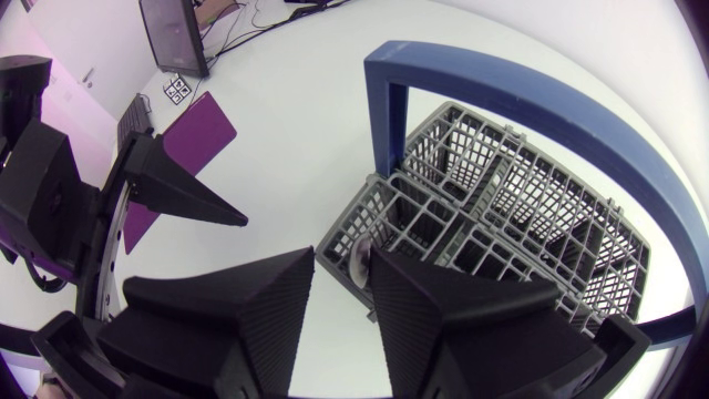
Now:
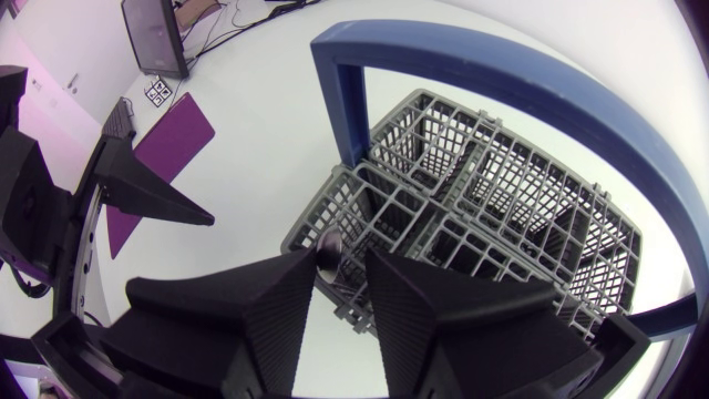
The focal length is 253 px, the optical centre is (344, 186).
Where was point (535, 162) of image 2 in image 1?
[555, 176]
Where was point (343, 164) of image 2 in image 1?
[378, 173]
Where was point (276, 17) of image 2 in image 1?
[297, 19]
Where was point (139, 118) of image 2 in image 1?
[156, 114]
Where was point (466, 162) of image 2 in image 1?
[492, 175]
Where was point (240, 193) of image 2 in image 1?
[263, 194]
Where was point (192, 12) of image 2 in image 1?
[209, 11]
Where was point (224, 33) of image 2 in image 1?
[244, 33]
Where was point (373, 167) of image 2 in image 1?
[407, 178]
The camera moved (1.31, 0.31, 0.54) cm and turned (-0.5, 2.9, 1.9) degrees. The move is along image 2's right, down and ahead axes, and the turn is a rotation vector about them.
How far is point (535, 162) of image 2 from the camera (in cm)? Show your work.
In image 1: (555, 176)
Lens distortion: too large to triangulate
Depth ≈ 12.8 cm
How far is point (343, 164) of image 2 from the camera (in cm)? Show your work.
In image 1: (378, 173)
Lens distortion: small
With the camera's turn undone = (378, 173) rotated by (0.5, -2.9, -1.9) degrees = (365, 170)
Shift in x = 365 - 343 = 22 px
Pixels from centre = 365 - 344 = 21 px
Depth = (focal length * move right - pixels from centre * move ahead) / shift = (253 * 1.31 - 21 * 0.54) / 22 = (331.43 - 11.34) / 22 = 320.09 / 22 = 14.5 cm
